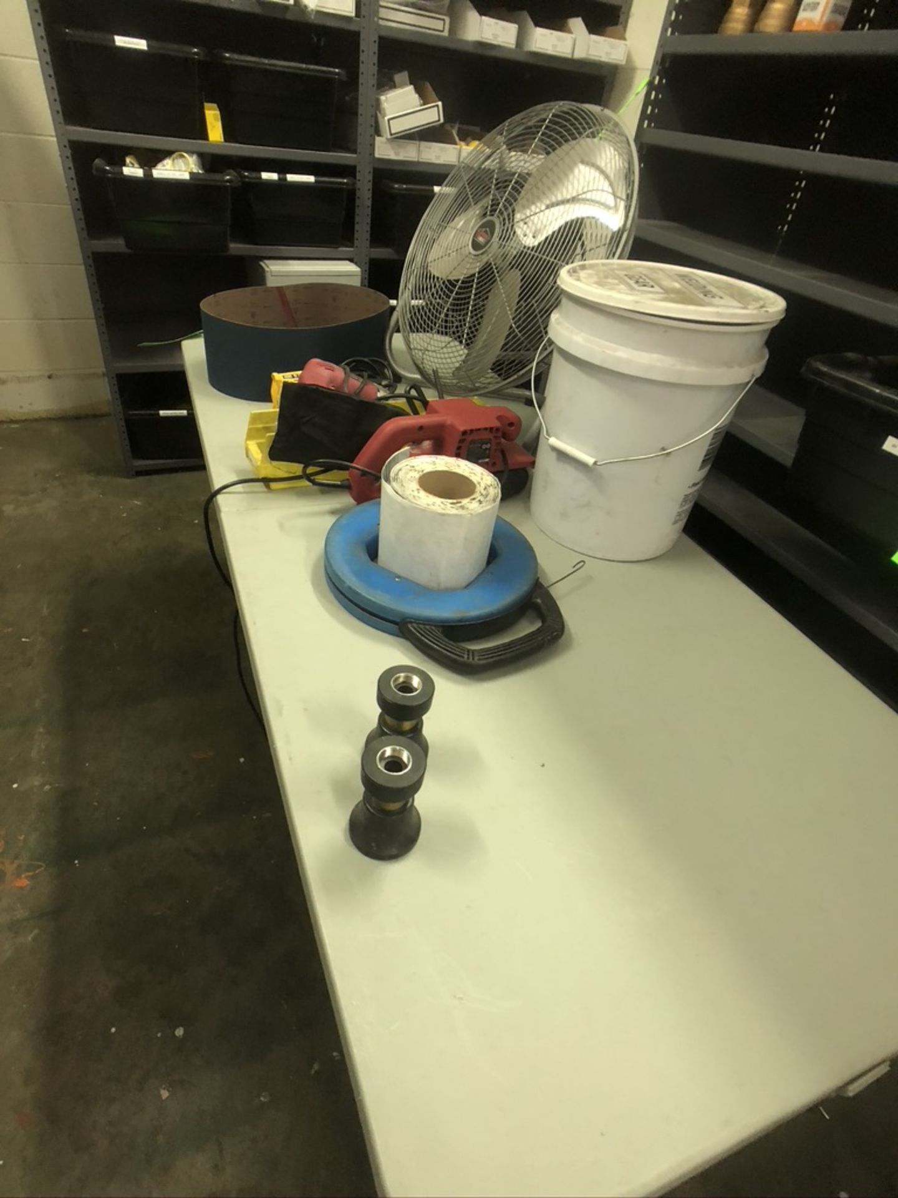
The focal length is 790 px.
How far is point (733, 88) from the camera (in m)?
1.55
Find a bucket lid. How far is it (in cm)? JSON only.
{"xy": [671, 292], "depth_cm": 98.4}
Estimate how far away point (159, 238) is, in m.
2.01
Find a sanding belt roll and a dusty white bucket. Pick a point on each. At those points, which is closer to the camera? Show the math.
Sanding belt roll: at (286, 331), depth ≈ 134.4 cm
Dusty white bucket: at (641, 400), depth ≈ 98.8 cm
Compare the depths: 98.8 < 134.4
Closer to the camera: dusty white bucket
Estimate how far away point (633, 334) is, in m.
0.96
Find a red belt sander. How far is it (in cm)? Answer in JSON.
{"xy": [431, 433], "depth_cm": 111.0}
